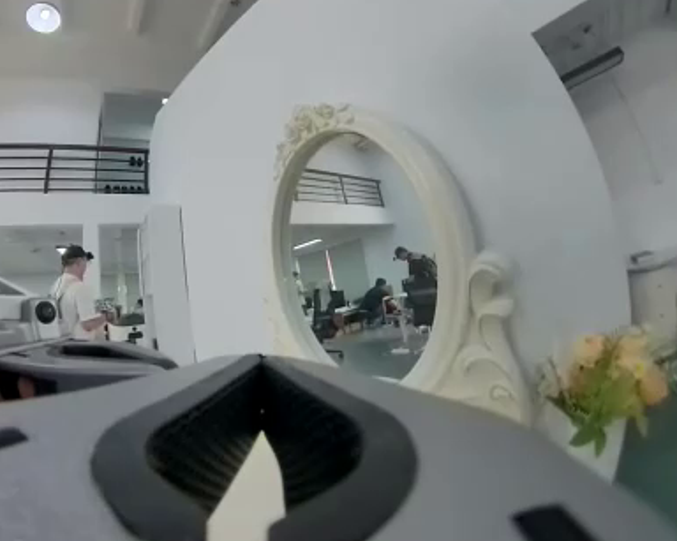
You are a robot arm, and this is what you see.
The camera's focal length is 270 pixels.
The spot at pixel [141, 110] and the spot at pixel [397, 369]: distance? Give it in inches.

~235.6 inches

Tell me the distance between the camera and the spot at pixel [129, 39]. Give it in inches.

~107.6 inches

How far is the spot at pixel [252, 311] from where the picture was taken? Give it in inches.

~36.6 inches

